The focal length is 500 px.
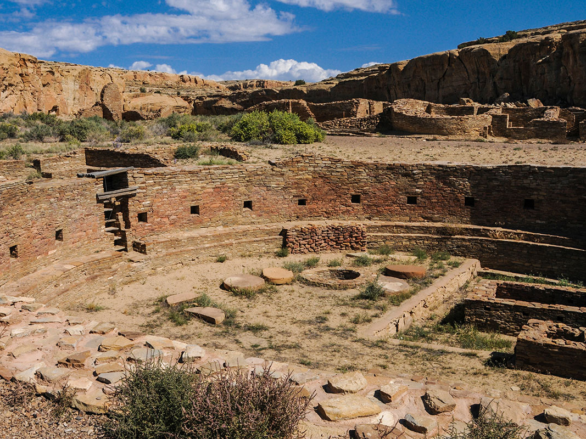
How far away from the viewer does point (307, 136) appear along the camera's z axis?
21.5 m

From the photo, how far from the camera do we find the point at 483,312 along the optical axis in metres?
10.6

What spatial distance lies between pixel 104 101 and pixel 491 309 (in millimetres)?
29060

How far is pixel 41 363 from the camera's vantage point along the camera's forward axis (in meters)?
6.05

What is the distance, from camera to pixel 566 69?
2843 centimetres

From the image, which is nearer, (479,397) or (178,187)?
(479,397)

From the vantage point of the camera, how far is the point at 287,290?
40.5ft

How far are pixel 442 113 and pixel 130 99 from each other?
78.1ft

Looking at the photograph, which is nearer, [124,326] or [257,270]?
[124,326]

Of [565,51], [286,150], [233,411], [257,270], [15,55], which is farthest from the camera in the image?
[15,55]

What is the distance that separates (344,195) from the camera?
1600cm

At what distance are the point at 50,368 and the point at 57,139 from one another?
19990mm

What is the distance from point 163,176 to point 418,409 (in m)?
10.3

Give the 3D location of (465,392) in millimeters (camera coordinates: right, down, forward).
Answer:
(2086, 2089, 6054)

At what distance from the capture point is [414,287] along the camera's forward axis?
1234 centimetres

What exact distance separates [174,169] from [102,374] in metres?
9.33

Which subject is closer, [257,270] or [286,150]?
[257,270]

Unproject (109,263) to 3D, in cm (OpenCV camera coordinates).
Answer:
(-462, 110, 1260)

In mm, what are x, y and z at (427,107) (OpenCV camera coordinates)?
(6964, -5809, 26090)

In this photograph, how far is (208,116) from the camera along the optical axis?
32.7 metres

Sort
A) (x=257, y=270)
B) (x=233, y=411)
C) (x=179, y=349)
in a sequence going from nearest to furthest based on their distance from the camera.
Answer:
(x=233, y=411) → (x=179, y=349) → (x=257, y=270)

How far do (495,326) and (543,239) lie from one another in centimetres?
477

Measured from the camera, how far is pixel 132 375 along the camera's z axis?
5278mm
